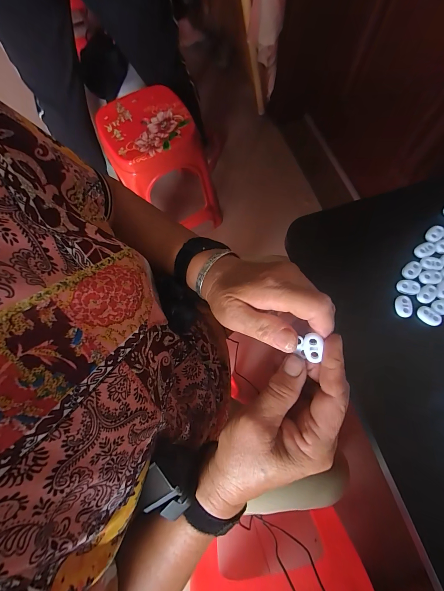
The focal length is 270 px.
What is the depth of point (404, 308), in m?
0.272
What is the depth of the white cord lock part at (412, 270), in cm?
28.5
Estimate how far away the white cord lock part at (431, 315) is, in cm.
27.1
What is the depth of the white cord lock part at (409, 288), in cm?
27.9
